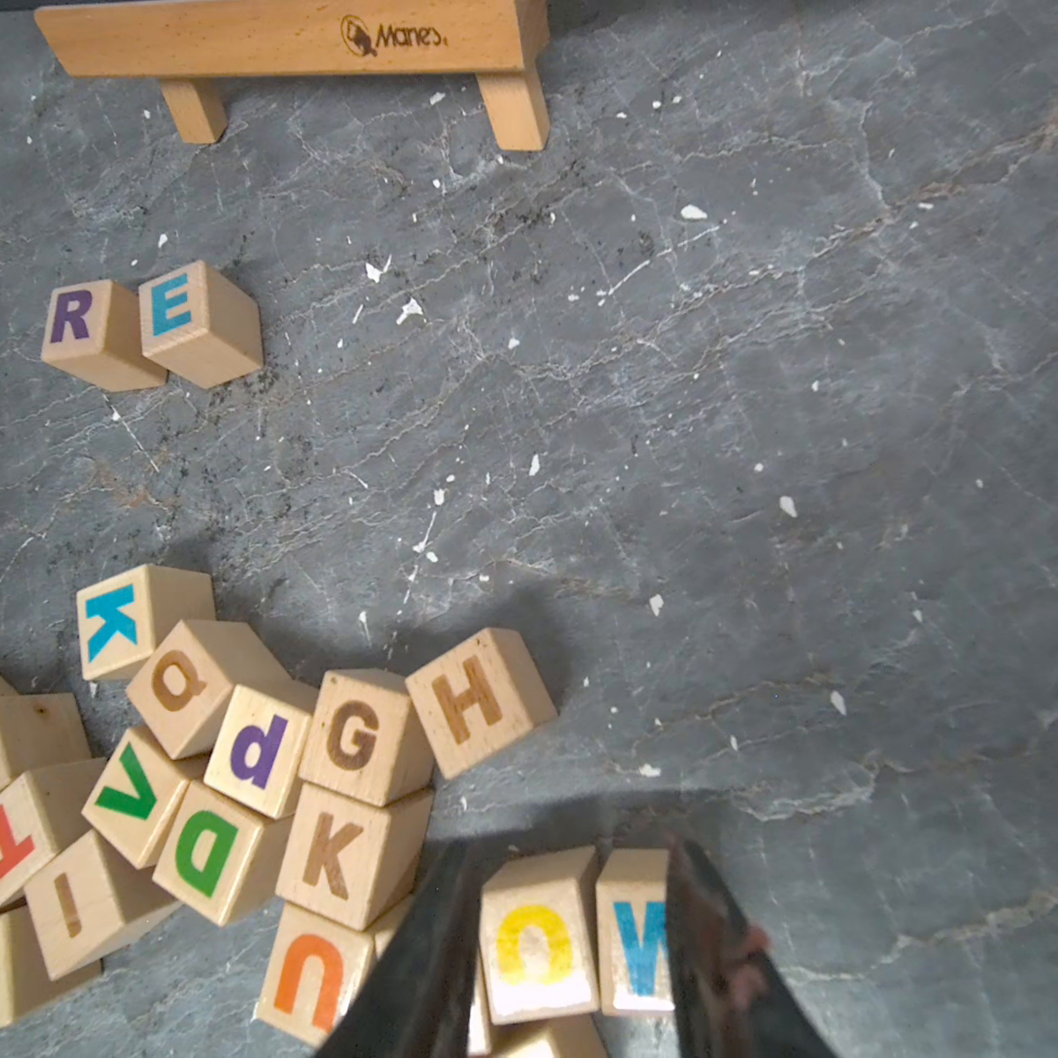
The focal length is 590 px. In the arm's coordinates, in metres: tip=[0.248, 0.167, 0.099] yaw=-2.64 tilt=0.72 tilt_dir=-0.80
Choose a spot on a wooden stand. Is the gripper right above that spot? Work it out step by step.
Wooden stand: at (183, 41)
Going straight down, the gripper lands at: (650, 776)
Error right in the picture ~ -0.153 m
Error up in the picture ~ 0.230 m
Picture right, in the arm's axes = (cos(yaw), sin(yaw)) = (cos(-2.64), sin(-2.64)) = (-0.877, -0.481)
Picture up, in the arm's axes = (-sin(yaw), cos(yaw)) = (0.481, -0.877)
Move = error right * picture right + error up * picture up = -0.153 * (-0.877, -0.481) + 0.230 * (0.481, -0.877) = (0.245, -0.128) m
Goal = tip + move = (0.248, 0.167) + (0.245, -0.128) = (0.493, 0.039) m
Length of the move = sqrt(0.245**2 + (-0.128)**2) = 0.276 m
Lined up (within 0.02 m)? 0.276 >= 0.02, so no
